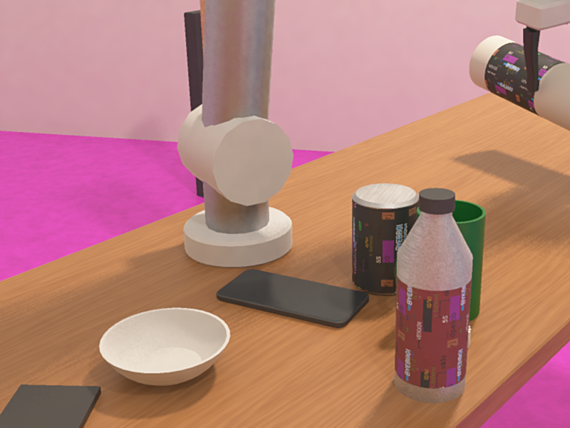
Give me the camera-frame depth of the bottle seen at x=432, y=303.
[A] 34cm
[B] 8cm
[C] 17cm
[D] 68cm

[D]

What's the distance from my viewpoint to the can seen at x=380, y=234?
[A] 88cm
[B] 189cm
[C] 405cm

[A]

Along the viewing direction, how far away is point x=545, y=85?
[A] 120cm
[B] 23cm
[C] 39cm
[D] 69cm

[A]

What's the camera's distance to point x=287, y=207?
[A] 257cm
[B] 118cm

[B]

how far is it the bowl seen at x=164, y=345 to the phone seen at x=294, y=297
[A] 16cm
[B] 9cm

[A]

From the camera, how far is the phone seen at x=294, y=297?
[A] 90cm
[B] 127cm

[A]

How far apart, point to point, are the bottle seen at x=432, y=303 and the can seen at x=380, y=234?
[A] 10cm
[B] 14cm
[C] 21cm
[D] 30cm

[C]

